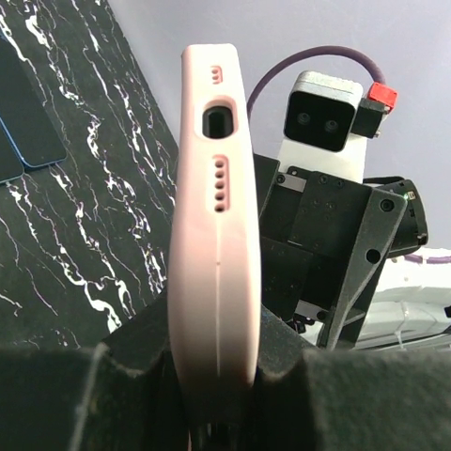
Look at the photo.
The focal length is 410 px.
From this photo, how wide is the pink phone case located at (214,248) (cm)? approx. 1.5 centimetres
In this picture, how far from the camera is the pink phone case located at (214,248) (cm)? approx. 6.6 centimetres
